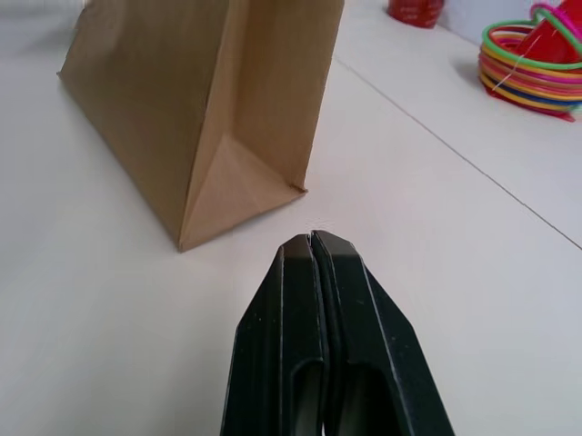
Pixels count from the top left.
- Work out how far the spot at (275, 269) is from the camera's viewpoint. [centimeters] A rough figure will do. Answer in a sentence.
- From where the picture was taken, the spot at (275, 269) is about 7 cm away.
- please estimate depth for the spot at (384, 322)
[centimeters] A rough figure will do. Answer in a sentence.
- Relative to the camera, the spot at (384, 322) sits at a depth of 6 cm.
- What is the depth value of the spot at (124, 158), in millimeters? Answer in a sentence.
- Seen from the camera, the spot at (124, 158) lies at a depth of 229 mm.
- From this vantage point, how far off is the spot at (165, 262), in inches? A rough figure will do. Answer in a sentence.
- Along the camera's viewing axis, the spot at (165, 262) is 8 in out.
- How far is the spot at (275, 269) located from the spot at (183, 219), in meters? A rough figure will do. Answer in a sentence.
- The spot at (183, 219) lies at a distance from the spot at (275, 269) of about 0.13 m.
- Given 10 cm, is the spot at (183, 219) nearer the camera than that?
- no
